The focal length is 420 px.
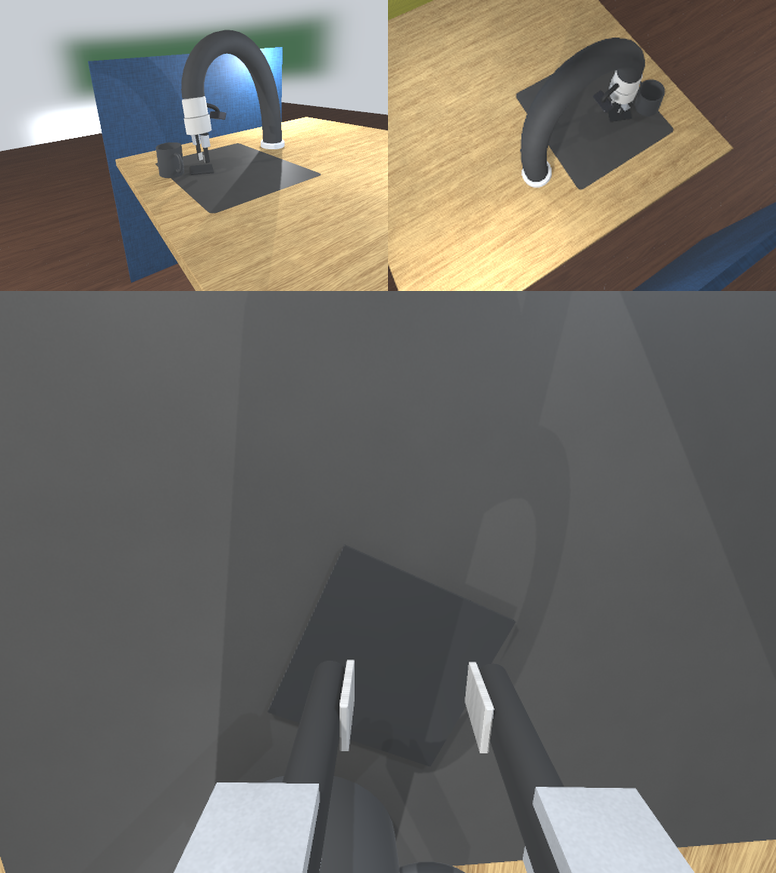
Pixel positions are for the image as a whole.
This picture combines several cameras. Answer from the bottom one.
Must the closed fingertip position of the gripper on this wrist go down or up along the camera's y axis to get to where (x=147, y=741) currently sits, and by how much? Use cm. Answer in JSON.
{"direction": "down", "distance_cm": 3.1}

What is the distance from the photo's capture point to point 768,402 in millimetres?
154

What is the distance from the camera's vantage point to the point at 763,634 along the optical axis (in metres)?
0.184

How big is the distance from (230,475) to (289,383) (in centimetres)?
3.6

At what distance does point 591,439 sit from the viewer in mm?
151

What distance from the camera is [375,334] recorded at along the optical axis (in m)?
0.134

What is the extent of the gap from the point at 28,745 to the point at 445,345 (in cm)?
21.1

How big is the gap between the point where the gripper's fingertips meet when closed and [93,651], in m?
0.116

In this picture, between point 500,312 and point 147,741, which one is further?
point 147,741

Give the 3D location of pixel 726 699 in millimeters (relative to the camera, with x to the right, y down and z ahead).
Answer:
(154, 54, 193)

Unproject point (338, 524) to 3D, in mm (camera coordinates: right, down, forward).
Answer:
(-17, -20, 150)

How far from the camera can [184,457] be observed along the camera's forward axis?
0.454ft

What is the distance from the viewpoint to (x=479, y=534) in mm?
157

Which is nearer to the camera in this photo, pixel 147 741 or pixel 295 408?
pixel 295 408

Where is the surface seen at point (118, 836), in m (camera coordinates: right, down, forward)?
(-0.114, 0.108, 0.179)

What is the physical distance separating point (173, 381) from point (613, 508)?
0.518 feet

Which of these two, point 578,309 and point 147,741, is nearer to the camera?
point 578,309

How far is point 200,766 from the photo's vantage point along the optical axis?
174mm

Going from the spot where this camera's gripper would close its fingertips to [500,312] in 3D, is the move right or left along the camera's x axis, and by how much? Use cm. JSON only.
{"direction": "right", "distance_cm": 2.8}

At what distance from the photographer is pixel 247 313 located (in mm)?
128

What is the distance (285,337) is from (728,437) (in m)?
0.161

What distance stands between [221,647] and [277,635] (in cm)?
2.1

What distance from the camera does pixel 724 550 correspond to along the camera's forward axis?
17.0 cm

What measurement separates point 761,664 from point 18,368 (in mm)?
301

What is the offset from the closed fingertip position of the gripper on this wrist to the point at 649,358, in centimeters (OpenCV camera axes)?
(8.2, -10.9, 0.6)
